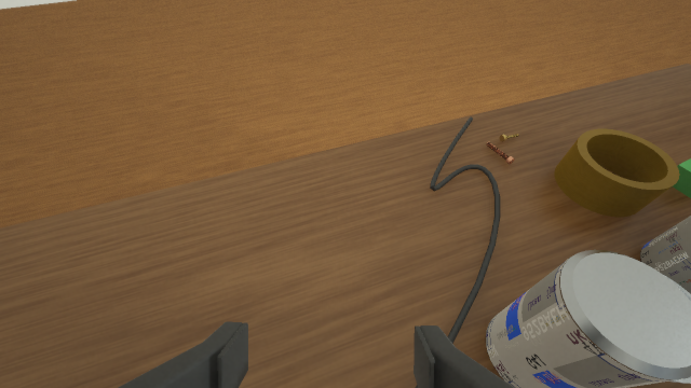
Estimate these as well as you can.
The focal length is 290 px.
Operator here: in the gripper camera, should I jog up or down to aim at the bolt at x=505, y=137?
up
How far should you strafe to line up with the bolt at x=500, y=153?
right by 20.5 centimeters
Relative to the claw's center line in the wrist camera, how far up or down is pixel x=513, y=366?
down by 5.5 centimeters
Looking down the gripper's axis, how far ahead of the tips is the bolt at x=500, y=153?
26.0 centimeters
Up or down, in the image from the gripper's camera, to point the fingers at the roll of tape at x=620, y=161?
up
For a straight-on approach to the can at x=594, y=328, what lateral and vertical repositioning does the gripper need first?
right by 12.9 centimeters, up by 0.7 centimeters
